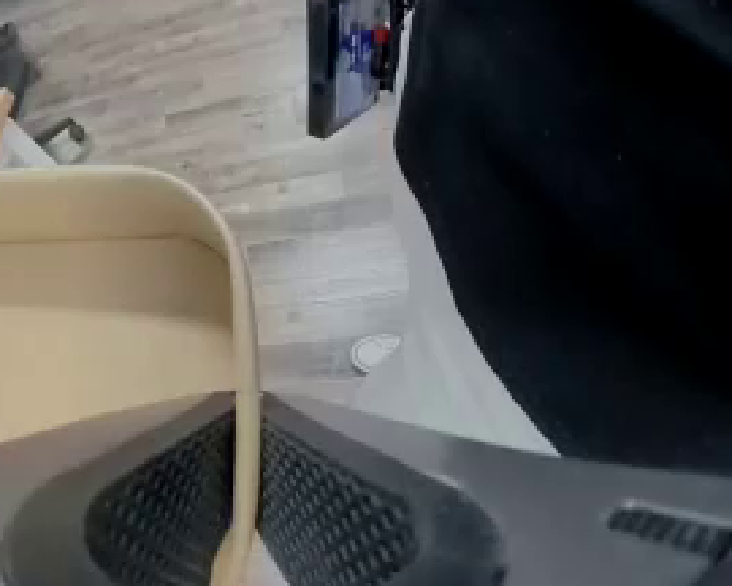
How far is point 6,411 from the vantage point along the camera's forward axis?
0.399 feet

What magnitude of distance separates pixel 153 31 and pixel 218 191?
39.18 inches

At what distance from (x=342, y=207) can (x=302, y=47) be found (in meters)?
0.699

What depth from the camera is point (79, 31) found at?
4.754ft

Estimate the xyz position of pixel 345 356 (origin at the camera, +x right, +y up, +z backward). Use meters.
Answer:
(-0.049, -0.162, -1.070)

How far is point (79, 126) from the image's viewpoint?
1.219 metres

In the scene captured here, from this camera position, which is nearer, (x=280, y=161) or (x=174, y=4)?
(x=280, y=161)

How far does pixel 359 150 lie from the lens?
1220 millimetres

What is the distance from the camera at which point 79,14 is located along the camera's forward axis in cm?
148.8

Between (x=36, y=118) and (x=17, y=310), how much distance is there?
191.5 cm

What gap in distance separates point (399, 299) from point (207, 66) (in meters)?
1.135

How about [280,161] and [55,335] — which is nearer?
[55,335]

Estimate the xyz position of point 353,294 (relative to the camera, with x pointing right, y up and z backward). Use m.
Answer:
(-0.031, -0.004, -1.108)

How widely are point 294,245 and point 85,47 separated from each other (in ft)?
5.041

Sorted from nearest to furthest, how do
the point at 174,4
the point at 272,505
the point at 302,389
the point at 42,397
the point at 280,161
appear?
the point at 272,505 → the point at 42,397 → the point at 302,389 → the point at 280,161 → the point at 174,4

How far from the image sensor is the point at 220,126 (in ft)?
4.118

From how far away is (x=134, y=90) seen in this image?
4.323 feet

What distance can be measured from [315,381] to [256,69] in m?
1.107

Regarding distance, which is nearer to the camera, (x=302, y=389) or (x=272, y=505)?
(x=272, y=505)

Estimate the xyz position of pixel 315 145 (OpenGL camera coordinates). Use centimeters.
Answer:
(-14.3, 45.9, -122.6)

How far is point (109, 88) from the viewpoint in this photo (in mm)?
1328

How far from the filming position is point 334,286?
111.6cm

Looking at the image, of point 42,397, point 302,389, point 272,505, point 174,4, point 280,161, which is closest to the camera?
point 272,505
